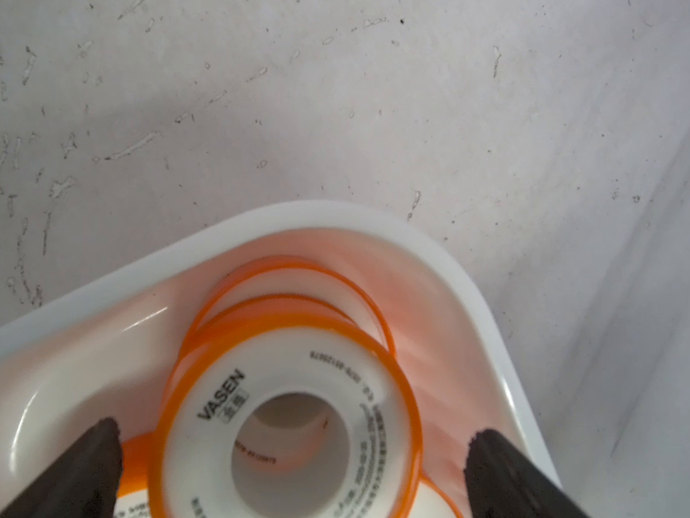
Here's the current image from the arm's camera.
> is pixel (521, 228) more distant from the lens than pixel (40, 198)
yes
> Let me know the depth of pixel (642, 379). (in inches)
8.1
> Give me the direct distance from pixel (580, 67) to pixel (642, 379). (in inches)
5.4
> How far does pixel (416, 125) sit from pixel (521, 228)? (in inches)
2.5
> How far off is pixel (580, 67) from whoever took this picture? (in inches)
7.2
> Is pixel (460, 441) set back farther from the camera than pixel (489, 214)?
no
